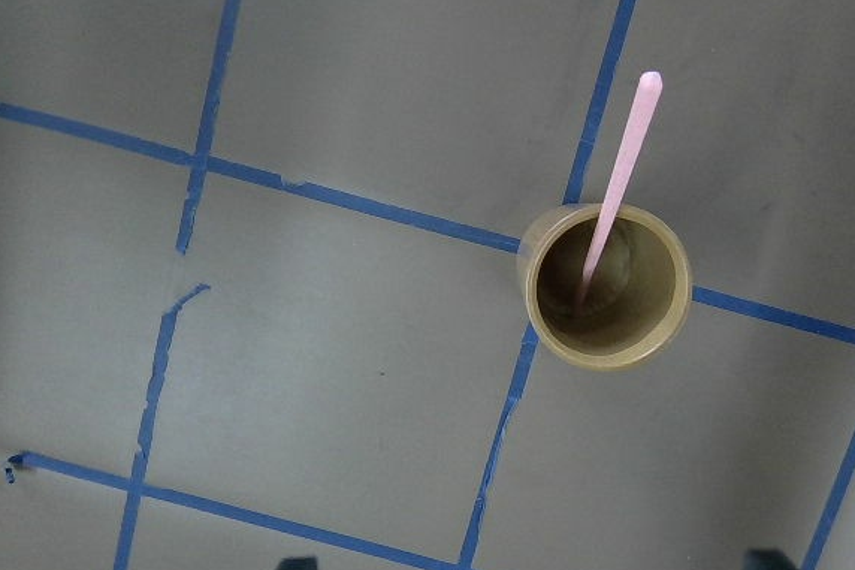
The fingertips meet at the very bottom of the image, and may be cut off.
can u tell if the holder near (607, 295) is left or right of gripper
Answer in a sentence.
In the photo, the holder near (607, 295) is found to the right of the gripper.
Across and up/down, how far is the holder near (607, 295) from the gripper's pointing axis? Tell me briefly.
Go 7 centimeters right and 4 centimeters up.
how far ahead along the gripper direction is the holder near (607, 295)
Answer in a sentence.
The fingertips would draw even with the holder near (607, 295) after a forward move of 30 centimeters.
